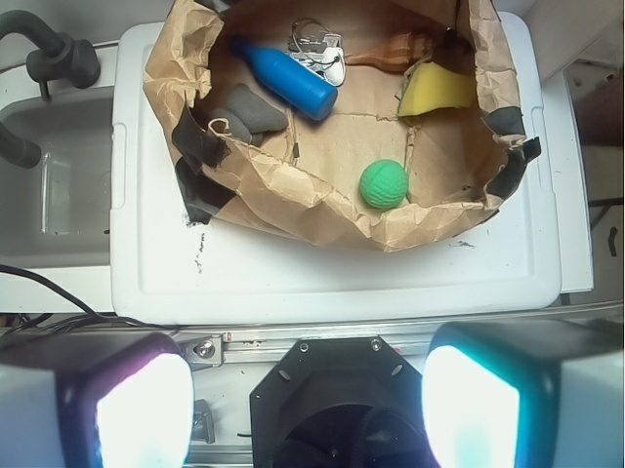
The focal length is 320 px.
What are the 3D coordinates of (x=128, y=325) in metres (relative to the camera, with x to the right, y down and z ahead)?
(-0.159, 0.082, 0.297)

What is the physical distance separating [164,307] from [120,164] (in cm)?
14.0

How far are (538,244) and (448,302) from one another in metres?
0.102

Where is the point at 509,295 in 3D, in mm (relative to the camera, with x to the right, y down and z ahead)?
(190, 51, 279)

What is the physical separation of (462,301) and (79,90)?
1.405 ft

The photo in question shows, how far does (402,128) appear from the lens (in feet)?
0.978

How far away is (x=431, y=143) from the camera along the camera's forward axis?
294mm

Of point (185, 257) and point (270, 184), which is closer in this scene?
point (270, 184)

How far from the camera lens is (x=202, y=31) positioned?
20.7 cm

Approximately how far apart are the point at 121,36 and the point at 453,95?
0.327 m

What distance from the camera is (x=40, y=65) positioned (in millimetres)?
278

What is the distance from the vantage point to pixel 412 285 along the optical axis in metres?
0.281

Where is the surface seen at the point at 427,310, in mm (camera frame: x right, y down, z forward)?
(114, 63, 279)

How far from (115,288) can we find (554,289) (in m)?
0.402

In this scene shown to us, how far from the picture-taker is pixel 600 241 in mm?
295

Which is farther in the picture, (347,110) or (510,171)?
(347,110)

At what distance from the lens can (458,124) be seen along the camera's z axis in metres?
0.290

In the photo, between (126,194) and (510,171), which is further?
(126,194)

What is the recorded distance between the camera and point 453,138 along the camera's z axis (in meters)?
0.292

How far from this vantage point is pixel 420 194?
0.949 feet

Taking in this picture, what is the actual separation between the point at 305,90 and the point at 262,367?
24.5 cm
